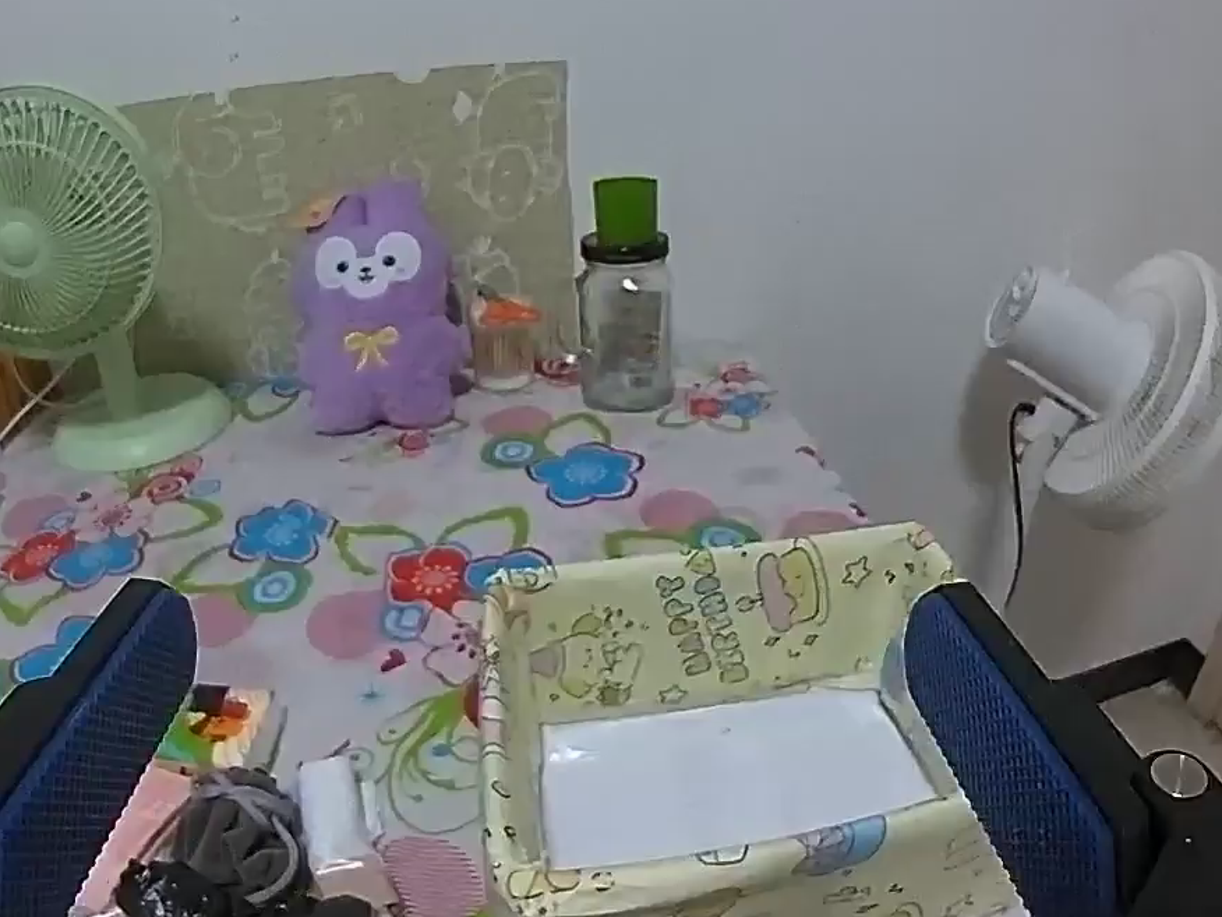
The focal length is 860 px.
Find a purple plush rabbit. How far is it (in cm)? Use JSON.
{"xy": [381, 348], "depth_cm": 69.5}
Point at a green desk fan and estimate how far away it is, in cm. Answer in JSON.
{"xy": [32, 190], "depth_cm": 53.4}
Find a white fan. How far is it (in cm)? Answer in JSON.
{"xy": [1148, 373], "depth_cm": 67.0}
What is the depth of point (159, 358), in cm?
82.4
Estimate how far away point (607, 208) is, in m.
0.677
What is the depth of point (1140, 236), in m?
0.853
